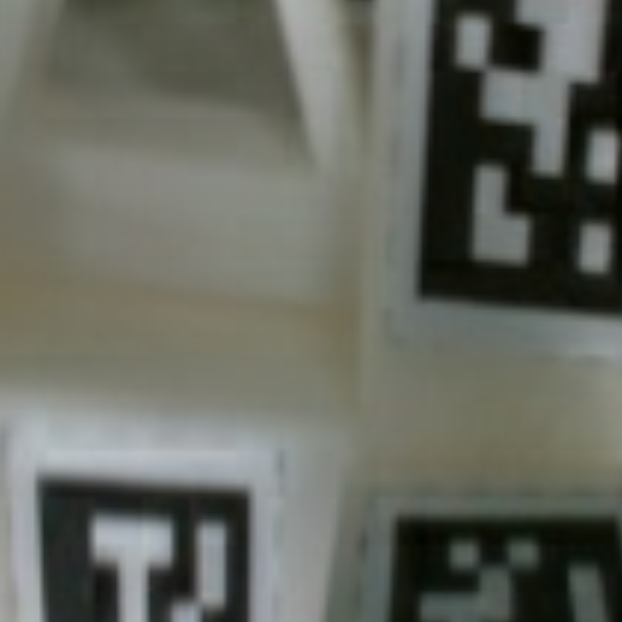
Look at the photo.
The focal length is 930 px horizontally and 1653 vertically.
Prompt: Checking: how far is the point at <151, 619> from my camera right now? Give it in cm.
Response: Approximately 9.5 cm.

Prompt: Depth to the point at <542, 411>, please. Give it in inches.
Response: 3.4 in.

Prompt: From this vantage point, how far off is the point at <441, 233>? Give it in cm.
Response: About 8.3 cm.

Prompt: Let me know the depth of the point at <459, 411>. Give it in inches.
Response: Maybe 3.4 in.

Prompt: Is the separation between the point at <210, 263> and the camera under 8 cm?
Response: No

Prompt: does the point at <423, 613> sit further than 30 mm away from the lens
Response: Yes

